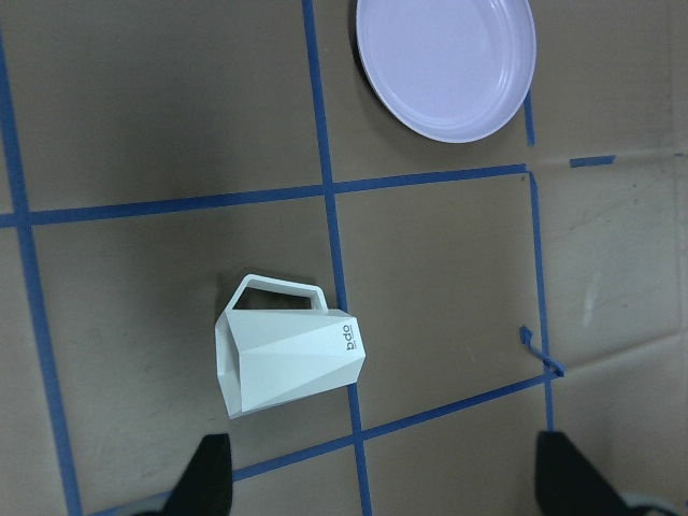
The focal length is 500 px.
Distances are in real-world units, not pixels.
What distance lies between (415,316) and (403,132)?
0.593 feet

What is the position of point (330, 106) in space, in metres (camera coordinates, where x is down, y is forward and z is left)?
(-0.135, 0.448, 0.016)

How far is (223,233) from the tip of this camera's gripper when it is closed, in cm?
29.3

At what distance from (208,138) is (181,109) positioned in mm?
30

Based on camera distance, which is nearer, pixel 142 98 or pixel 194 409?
pixel 142 98

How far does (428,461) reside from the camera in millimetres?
513

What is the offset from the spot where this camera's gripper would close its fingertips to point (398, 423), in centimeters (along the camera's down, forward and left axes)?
(10.7, 33.6, -3.8)

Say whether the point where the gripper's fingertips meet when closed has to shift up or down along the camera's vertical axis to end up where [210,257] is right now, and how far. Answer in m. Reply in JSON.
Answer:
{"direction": "up", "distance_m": 0.058}

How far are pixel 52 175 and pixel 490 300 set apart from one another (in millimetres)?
421

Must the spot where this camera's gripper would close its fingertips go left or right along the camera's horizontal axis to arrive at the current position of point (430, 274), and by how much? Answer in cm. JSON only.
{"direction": "right", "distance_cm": 7.1}

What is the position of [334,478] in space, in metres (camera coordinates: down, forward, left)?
(0.211, 0.472, 0.013)

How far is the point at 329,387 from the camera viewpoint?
0.405m

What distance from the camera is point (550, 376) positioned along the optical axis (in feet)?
1.883

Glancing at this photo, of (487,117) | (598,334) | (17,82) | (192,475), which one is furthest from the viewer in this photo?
(598,334)

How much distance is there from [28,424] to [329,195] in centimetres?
29.8

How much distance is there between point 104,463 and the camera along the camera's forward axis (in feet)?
1.281

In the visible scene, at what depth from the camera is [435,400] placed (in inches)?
20.19

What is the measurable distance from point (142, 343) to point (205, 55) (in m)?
0.238

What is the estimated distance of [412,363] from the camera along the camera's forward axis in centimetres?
49.9

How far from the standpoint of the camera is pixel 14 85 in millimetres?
353

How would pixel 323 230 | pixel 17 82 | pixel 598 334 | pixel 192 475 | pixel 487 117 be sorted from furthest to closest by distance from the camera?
pixel 598 334 → pixel 487 117 → pixel 323 230 → pixel 17 82 → pixel 192 475

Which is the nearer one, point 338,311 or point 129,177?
point 129,177

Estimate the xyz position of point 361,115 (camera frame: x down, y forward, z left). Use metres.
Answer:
(-0.131, 0.460, -0.012)

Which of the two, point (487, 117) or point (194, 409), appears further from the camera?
point (487, 117)

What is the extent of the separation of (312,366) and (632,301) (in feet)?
1.483

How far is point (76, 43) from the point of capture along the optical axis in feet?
1.205

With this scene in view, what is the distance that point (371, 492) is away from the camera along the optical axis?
489mm
